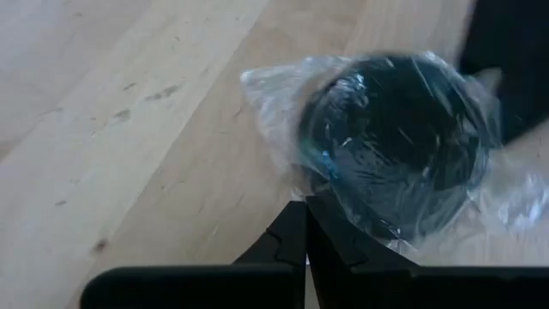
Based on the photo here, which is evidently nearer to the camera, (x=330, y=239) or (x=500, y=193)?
(x=330, y=239)

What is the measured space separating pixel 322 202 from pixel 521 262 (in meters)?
0.101

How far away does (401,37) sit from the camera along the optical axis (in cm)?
16.9

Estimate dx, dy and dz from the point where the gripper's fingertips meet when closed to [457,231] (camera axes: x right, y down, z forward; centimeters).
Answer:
(7.3, 1.5, 1.7)

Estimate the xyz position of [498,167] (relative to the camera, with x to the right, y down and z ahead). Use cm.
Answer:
(11.1, 0.5, 13.7)

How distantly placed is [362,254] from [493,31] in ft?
0.493

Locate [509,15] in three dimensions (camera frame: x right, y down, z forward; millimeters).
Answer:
(119, -73, 141)

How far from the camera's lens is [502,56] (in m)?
0.139

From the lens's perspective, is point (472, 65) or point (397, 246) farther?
point (472, 65)

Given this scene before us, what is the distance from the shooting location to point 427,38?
170 millimetres

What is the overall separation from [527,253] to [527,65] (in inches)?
3.51

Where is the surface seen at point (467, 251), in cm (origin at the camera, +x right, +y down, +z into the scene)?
(8.5, 4.2, 12.4)

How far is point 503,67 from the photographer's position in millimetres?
138

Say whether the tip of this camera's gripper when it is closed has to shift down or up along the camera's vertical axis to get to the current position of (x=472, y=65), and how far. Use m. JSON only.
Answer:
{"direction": "up", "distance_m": 0.068}

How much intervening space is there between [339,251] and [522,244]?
0.384 ft

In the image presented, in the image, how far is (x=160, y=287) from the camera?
3.6 cm

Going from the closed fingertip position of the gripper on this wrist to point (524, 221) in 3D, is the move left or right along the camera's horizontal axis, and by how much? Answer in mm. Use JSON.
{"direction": "right", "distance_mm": 106}

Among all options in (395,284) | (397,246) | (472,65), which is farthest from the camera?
(472,65)

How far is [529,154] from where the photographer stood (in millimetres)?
140

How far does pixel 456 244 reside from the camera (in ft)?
0.409

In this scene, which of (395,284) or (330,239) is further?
(330,239)

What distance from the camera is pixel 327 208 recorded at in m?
0.094

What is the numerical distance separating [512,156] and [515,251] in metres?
0.047

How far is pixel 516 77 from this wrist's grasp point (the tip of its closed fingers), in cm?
12.6

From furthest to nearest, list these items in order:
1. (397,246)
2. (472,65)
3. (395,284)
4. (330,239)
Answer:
(472,65) > (397,246) > (330,239) > (395,284)

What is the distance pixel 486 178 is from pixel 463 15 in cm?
11.0

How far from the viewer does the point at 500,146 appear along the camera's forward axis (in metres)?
0.139
